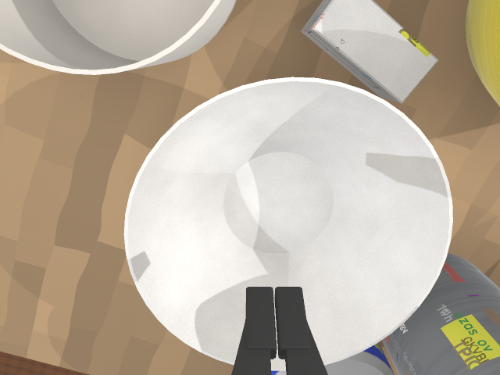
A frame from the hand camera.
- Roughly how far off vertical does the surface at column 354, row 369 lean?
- 90 degrees
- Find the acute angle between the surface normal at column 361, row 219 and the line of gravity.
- 44 degrees
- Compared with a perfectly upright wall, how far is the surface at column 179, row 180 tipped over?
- 42 degrees
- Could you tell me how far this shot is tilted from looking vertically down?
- 21 degrees
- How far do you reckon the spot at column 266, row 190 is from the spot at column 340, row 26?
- 3.6 inches
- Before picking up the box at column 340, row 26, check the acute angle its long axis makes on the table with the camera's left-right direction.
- 36 degrees
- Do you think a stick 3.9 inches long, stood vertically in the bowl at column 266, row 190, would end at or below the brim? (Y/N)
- N
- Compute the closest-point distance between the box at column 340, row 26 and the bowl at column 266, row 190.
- 0.6 inches
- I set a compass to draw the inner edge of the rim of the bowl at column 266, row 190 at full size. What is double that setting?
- 5.7 inches
